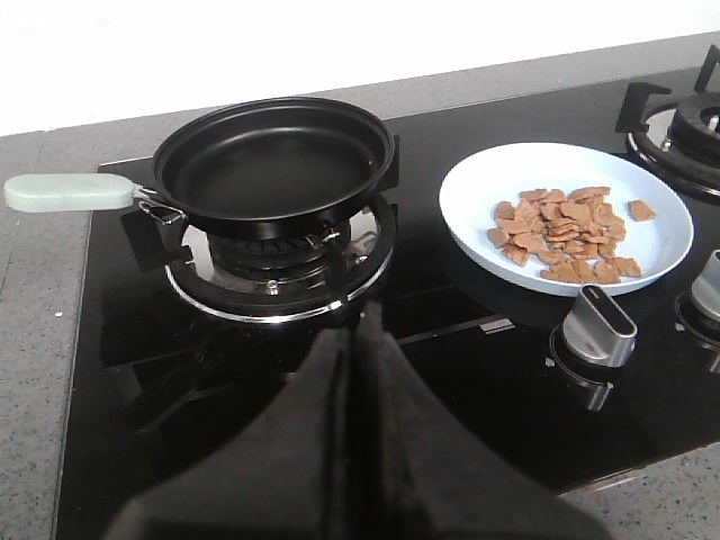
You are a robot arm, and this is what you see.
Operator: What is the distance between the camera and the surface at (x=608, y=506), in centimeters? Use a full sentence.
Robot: Looking through the camera, the surface at (x=608, y=506) is about 27.9 centimeters away.
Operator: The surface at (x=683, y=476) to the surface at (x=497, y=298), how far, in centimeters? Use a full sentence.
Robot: In the real scene, the surface at (x=683, y=476) and the surface at (x=497, y=298) are separated by 14.8 centimeters, point to point.
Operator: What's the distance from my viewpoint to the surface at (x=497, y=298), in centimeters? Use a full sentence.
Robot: The surface at (x=497, y=298) lies at roughly 39.0 centimeters from the camera.
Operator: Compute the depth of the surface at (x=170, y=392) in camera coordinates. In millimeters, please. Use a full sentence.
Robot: Measured from the camera, the surface at (x=170, y=392) is 335 millimeters away.
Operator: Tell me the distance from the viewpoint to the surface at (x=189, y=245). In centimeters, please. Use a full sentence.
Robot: The camera sees the surface at (x=189, y=245) at a depth of 41.2 centimeters.
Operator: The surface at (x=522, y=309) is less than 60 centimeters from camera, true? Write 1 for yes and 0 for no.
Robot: 1
